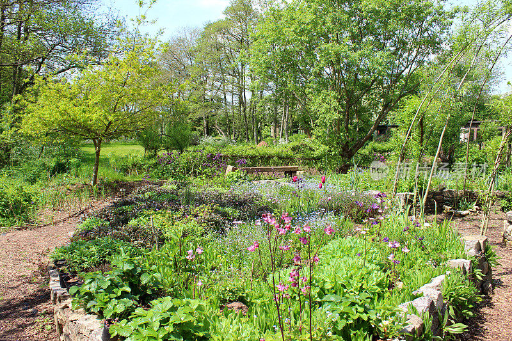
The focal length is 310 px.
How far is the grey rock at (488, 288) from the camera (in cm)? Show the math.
Opposite edges: (487, 280), (487, 295)
Real size: about 15.6 cm
Apparent size = 295 - 280 = 15 px
Distance from the camera = focal length * real size / apparent size = 310 * 15.6 / 15 = 322.4 cm
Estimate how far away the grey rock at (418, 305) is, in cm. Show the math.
Opposite edges: (398, 307), (434, 304)
Real size: about 25.6 cm
Apparent size = sqrt((434 - 398)^2 + (307 - 304)^2) = 36 px
Distance from the camera = focal length * real size / apparent size = 310 * 25.6 / 36 = 220.4 cm
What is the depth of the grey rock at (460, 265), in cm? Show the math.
Opposite edges: (446, 264), (471, 266)
Real size: about 23.0 cm
Apparent size = sqrt((471 - 446)^2 + (266 - 264)^2) = 25 px
Distance from the camera = focal length * real size / apparent size = 310 * 23.0 / 25 = 285.2 cm
